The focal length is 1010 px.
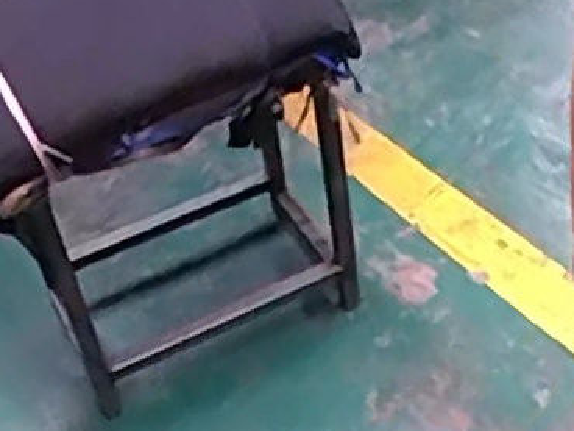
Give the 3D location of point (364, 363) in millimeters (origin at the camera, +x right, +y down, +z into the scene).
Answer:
(111, 212, 1449)

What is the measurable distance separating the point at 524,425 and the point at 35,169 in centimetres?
72.2

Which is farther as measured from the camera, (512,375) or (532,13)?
(532,13)

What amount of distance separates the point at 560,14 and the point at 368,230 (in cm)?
72.0

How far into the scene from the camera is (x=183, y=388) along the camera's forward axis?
4.747 ft

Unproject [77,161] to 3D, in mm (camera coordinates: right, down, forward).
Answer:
(-223, -57, 1091)

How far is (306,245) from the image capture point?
5.445ft

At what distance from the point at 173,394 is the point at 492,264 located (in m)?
0.52

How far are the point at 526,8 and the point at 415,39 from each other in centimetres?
23.9

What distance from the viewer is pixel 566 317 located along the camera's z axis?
147.3 cm

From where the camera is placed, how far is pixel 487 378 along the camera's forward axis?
140.9 cm

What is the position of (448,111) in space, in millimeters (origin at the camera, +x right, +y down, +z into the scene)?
(295, -189, 1852)

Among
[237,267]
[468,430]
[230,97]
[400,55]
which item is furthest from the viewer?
[400,55]

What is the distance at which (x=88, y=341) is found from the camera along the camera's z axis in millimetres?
1334

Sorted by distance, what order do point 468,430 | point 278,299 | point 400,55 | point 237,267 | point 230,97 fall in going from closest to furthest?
point 230,97 → point 468,430 → point 278,299 → point 237,267 → point 400,55

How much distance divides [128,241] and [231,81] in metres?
0.54

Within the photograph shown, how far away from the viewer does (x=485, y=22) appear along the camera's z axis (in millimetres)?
2034

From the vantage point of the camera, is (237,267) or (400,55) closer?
(237,267)

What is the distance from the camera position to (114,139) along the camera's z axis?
1.11m

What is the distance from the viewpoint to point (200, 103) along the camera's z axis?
3.795ft

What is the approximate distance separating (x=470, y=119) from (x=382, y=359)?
0.56 meters

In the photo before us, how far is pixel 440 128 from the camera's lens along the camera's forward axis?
1820 millimetres

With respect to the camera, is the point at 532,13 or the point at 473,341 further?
the point at 532,13
